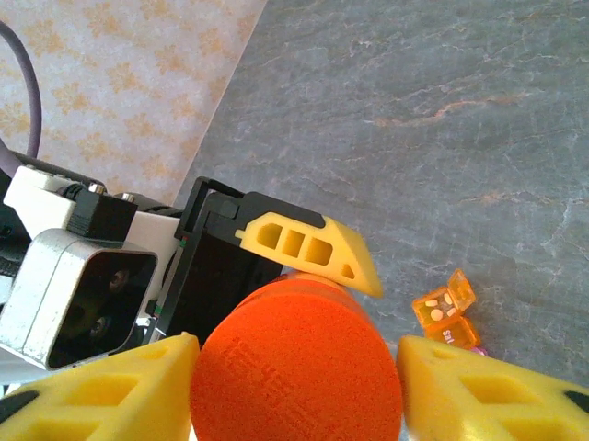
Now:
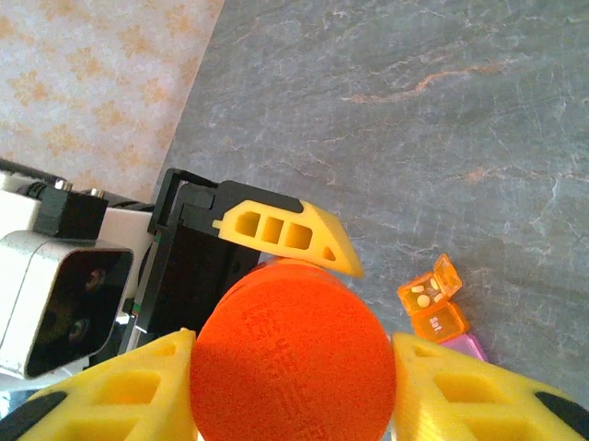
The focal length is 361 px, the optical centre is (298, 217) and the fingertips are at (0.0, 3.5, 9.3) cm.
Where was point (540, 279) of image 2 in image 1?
[550, 298]
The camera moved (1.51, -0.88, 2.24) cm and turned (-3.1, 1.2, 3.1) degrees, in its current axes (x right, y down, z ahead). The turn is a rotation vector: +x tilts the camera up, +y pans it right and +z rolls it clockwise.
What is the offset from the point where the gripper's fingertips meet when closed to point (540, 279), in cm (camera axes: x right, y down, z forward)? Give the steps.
Same point in image 1: (550, 298)
Lens distortion: small
With the camera's turn undone = (550, 298) rotated by (3.1, -1.2, -3.1) degrees = (540, 264)
Parallax in y = 264 - 279 = -15 px
Pixels from centre = 264 - 217 = 47 px
Depth = (focal length * move down - pixels from centre * move ahead) / parallax = (361 * (-0.88) - 47 * 2.24) / (-15) = (-317.68 - 105.28) / (-15) = -422.96 / (-15) = 28.2 cm
Right of the camera: about 19.2 cm
Down from the camera: about 4.9 cm
From the fingertips = (right, down, depth) - fingertips = (19.2, 4.9, 28.2) - (0.0, 3.5, 9.3) = (19.2, 1.4, 18.9) cm
Would closing now pinch that exact spot? no
